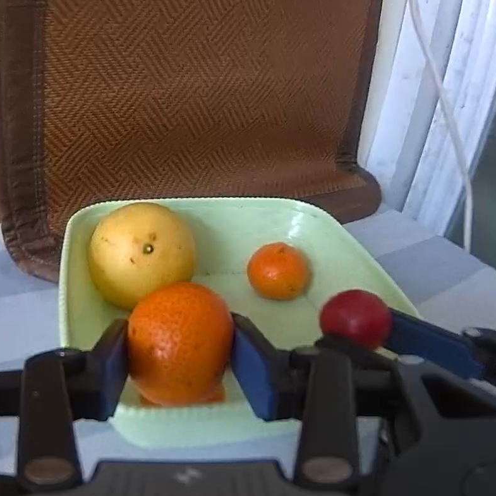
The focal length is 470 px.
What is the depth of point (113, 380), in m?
0.116
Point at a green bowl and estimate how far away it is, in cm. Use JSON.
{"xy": [230, 228], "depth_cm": 32.4}
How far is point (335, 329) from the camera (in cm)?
18.6
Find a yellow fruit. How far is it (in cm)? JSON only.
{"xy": [142, 248], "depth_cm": 25.5}
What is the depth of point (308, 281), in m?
0.310
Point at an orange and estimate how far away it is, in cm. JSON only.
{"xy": [181, 328], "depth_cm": 14.0}
